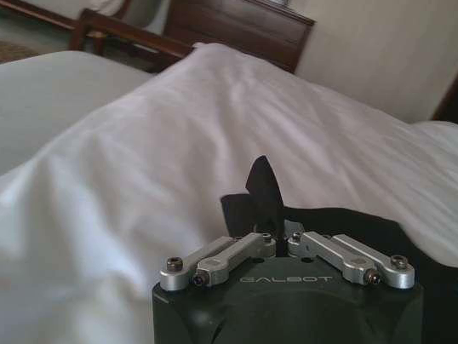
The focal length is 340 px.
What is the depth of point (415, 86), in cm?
334.9
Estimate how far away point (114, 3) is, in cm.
241.9
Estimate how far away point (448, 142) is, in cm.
131.0
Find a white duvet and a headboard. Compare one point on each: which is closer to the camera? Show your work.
White duvet: pixel (84, 223), depth ≈ 26.9 cm
Headboard: pixel (209, 10), depth ≈ 267.1 cm
Depths: 26.9 < 267.1
Closer: white duvet
